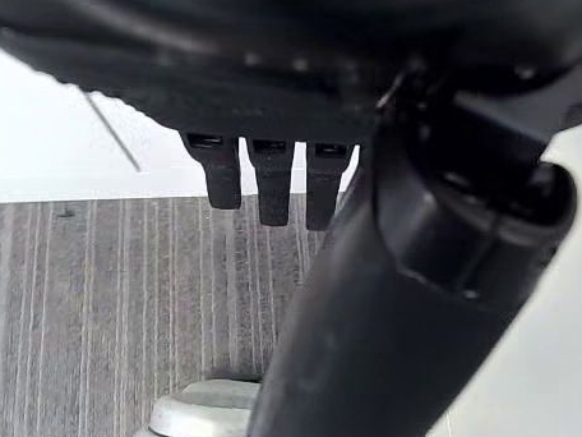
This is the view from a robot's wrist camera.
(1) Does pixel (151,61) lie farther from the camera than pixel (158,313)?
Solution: No
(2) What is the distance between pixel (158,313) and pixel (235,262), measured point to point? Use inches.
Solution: The distance is about 5.5 inches.
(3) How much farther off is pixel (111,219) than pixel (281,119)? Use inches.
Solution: Pixel (111,219) is farther by 23.7 inches.
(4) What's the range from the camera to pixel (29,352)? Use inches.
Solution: 24.3 inches from the camera.
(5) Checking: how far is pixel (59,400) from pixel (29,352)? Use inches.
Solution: It's about 3.4 inches.
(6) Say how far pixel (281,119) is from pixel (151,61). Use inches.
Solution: It's about 1.0 inches.
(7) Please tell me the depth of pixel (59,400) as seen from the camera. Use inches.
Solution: Somewhere near 23.6 inches.
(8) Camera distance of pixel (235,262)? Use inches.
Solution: Roughly 25.9 inches from the viewpoint.
